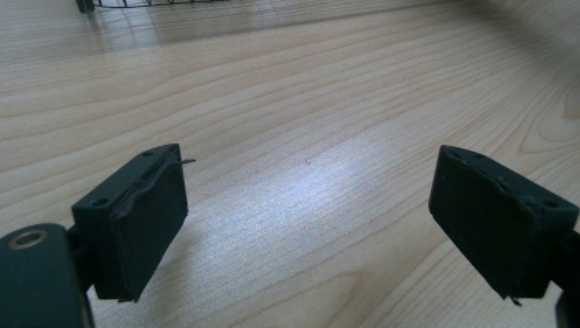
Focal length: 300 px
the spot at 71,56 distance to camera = 14.9 centimetres
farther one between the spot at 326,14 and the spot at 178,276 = the spot at 326,14
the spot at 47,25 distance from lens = 15.7 centimetres
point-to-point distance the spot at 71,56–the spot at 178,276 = 12.6 centimetres
